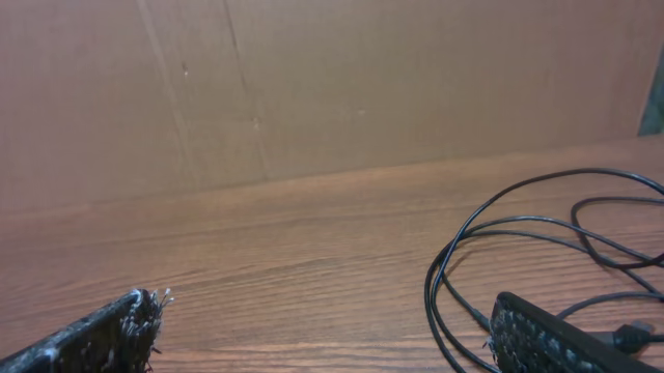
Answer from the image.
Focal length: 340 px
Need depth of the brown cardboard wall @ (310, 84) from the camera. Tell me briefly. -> Seen from the camera, the brown cardboard wall @ (310, 84) lies at a depth of 57.6 cm.
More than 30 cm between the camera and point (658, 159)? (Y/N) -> Y
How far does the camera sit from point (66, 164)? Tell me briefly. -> From the lens, point (66, 164) is about 66.4 cm away.
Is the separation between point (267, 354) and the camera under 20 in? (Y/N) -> Y
